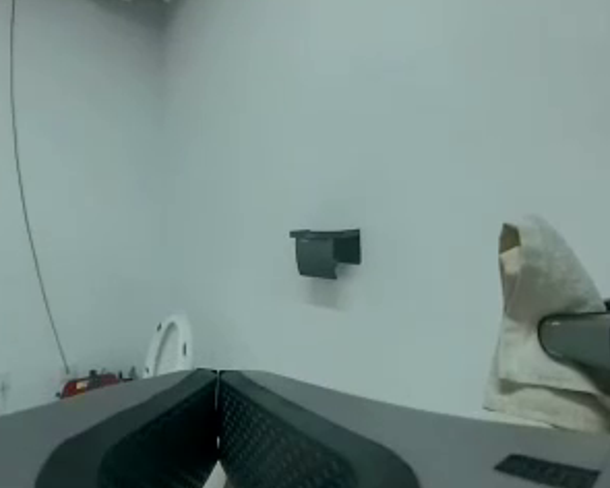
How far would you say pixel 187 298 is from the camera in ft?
5.053

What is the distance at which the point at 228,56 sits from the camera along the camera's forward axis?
124.5cm

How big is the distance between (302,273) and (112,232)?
3.680ft

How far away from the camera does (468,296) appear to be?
775mm

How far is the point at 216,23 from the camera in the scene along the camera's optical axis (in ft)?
4.210

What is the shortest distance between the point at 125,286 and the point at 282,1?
158.5 centimetres

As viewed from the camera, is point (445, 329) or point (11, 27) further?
point (11, 27)

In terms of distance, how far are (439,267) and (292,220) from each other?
499 mm

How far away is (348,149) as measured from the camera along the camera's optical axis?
94.7 cm

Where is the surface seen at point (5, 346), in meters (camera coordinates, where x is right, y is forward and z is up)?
(-1.383, 1.027, -0.551)

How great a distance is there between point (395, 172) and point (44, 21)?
193.1 centimetres

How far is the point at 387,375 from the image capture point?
0.911 meters

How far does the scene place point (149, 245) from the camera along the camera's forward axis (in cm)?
160.2

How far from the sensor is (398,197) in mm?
870

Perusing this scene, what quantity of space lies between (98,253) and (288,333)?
1072 millimetres

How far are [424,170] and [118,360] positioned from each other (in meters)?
1.689

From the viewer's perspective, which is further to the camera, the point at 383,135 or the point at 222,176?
the point at 222,176

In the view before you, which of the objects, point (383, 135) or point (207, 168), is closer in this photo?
point (383, 135)

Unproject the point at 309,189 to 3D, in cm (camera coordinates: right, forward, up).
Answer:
(1.7, 104.5, 18.2)

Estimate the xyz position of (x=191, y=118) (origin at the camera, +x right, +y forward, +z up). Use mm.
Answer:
(-566, 1447, 650)

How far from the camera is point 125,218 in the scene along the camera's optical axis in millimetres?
1493
